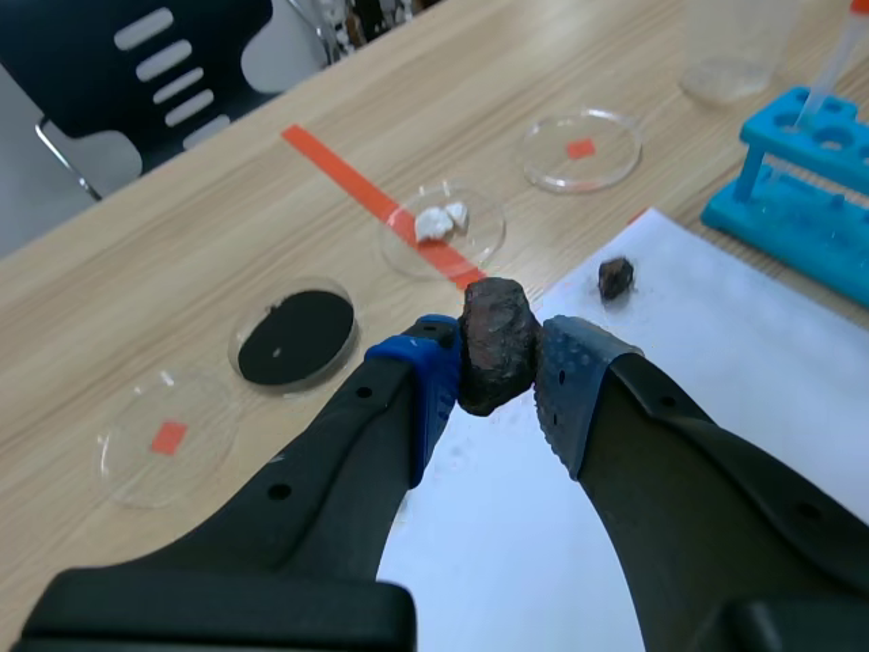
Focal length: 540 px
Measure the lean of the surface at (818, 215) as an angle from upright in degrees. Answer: 89
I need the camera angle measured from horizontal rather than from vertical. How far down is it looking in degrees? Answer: 53
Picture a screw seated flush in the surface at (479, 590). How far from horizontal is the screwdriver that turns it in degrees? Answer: 90
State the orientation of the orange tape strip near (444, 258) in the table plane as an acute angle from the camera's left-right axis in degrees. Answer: 53
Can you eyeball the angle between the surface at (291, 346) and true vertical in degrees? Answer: 87
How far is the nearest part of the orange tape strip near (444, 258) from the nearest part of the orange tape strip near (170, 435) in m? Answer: 0.19
